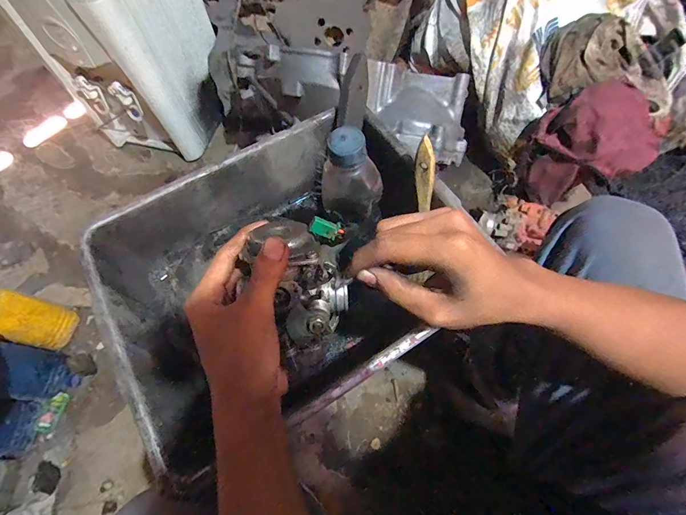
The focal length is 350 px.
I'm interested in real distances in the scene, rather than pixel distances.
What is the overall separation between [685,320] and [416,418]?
0.563 metres

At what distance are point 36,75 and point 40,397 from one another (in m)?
1.079

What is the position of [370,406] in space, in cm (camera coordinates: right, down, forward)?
(6.0, 32.2, 76.1)

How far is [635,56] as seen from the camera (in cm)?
75.7

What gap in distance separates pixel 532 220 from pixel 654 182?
0.430 metres

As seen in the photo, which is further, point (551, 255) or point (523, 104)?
point (523, 104)

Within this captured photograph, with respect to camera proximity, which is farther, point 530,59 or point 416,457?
point 530,59

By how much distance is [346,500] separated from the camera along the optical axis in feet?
2.203

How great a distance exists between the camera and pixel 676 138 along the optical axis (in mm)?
957

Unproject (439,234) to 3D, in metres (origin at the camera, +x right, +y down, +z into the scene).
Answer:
(0.063, -0.015, 0.231)

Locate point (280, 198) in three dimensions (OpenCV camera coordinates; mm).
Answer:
(-91, -86, 516)

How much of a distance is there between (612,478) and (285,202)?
51.5 cm

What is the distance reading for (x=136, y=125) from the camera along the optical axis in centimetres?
101.9

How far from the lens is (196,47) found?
0.911 metres

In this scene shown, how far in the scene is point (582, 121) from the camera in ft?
2.388

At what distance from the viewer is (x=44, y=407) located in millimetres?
749

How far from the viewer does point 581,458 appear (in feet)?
1.323

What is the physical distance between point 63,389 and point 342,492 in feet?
2.096

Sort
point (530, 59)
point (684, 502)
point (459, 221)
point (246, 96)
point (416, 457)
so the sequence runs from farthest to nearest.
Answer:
point (246, 96) > point (530, 59) > point (416, 457) > point (684, 502) > point (459, 221)

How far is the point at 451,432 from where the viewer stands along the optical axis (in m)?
0.729

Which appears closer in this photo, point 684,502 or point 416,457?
point 684,502

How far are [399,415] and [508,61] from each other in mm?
837

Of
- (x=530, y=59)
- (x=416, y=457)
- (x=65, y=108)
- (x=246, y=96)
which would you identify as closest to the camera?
(x=416, y=457)
